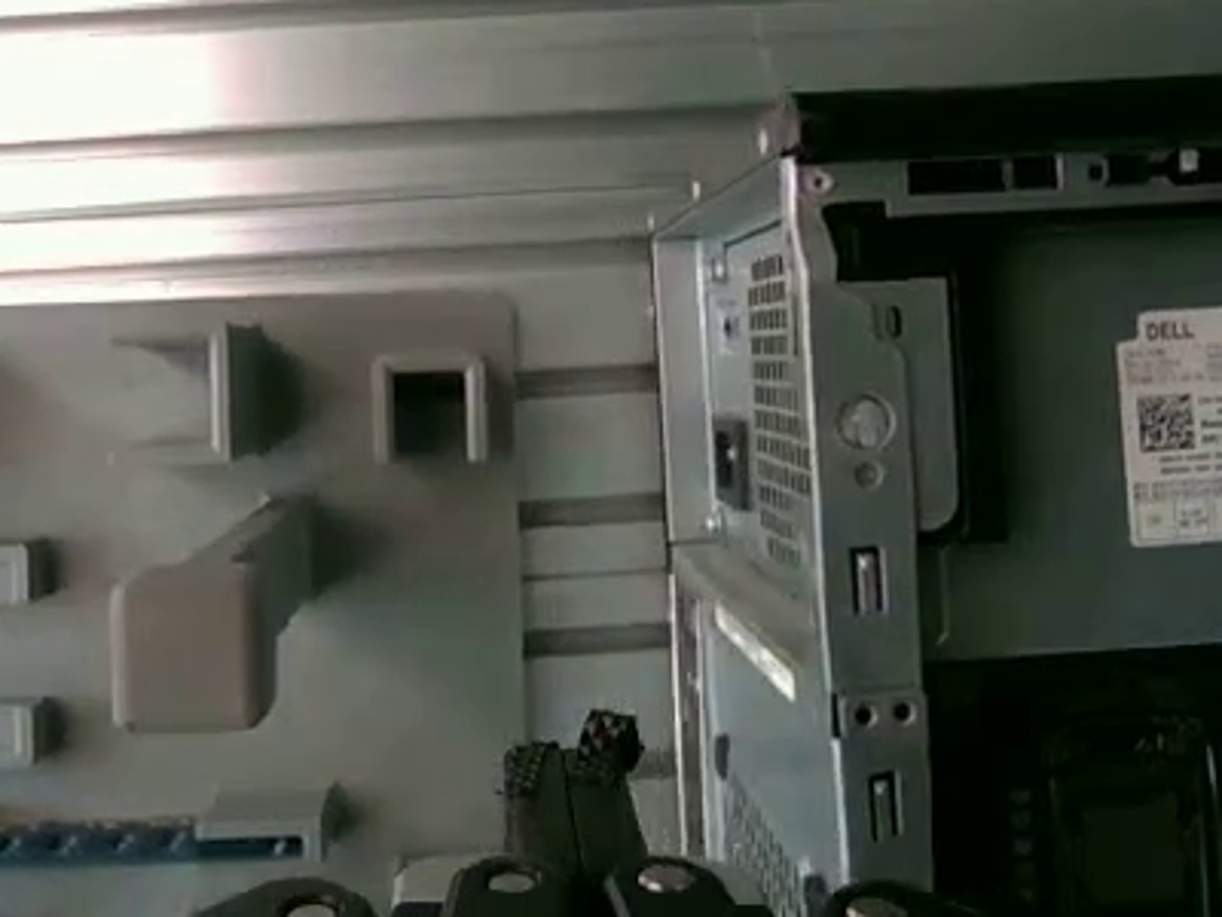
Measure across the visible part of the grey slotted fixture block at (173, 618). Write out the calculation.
Physical size ≈ 3.5 cm
Endpoints: (111, 618), (288, 618)
Size in the image = 288 − 111 = 177 px
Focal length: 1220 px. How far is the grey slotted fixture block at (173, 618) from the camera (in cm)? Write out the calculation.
Distance from the camera = focal length × physical size ÷ size in the image = 1220 × 3.5 ÷ 177 = 24.1 cm
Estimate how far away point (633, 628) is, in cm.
37.4
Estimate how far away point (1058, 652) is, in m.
0.218
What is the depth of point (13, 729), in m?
0.352
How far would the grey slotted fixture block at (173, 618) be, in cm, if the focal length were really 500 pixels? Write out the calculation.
Distance from the camera = focal length × physical size ÷ size in the image = 500 × 3.5 ÷ 177 = 9.9 cm
